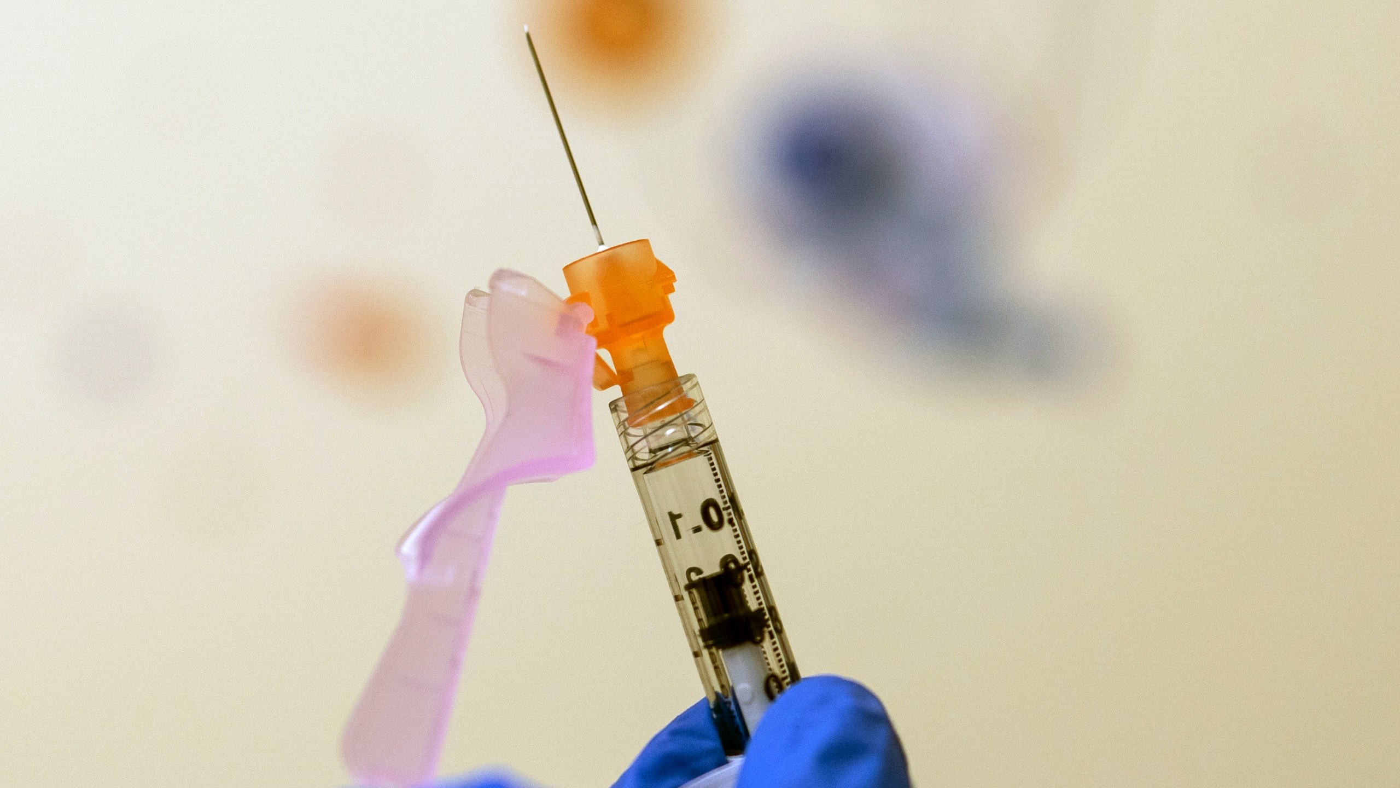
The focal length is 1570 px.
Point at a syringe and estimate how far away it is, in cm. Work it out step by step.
Location: (682, 482)
Endpoints: (525, 34), (760, 718)
Size in the image = sqrt((760 - 525)^2 + (718 - 34)^2) = 723 px
Physical size: about 7.7 cm
Depth = focal length * physical size / size in the image = 1570 * 7.7 / 723 = 16.7 cm
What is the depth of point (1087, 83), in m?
0.239
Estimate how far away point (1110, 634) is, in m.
0.242
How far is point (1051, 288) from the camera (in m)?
0.240
